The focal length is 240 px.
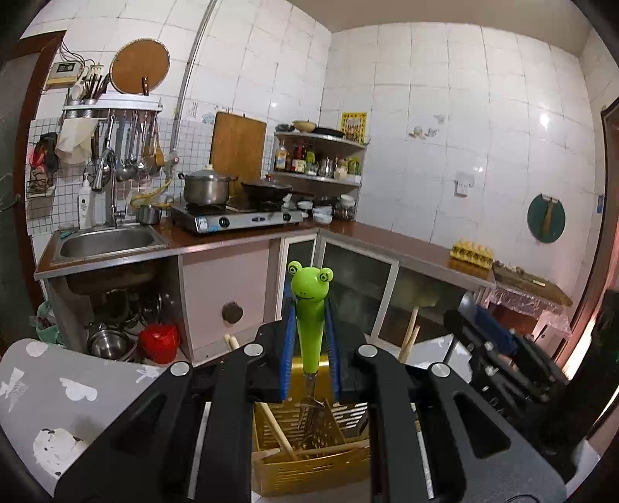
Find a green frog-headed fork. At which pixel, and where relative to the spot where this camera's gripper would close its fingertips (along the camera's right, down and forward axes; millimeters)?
(310, 321), offset (1, 4, -11)

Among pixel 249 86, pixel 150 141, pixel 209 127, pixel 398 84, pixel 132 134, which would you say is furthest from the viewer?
pixel 398 84

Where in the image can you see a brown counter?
(406, 248)

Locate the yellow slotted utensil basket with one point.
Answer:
[310, 468]

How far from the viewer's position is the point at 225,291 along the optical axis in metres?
1.149

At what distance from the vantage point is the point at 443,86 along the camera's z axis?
1320 mm

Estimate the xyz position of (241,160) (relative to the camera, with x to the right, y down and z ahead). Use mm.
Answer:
(-474, -603, 1553)

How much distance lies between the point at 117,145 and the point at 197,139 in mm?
531

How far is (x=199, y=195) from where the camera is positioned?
1.054 m

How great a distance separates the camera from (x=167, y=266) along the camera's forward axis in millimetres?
916

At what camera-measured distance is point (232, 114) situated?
1.373 meters

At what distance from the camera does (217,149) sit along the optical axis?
4.528 ft

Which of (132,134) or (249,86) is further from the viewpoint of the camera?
(249,86)

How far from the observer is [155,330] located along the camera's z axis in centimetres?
96.1

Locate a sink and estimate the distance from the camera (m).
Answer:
(108, 240), 0.765 m

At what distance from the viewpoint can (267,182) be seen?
4.485 feet

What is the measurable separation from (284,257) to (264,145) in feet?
3.020

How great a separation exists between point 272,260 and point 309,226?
0.346 meters

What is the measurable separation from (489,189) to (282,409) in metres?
1.779

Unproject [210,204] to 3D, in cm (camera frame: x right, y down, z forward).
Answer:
(-48.3, -20.8, 109.1)
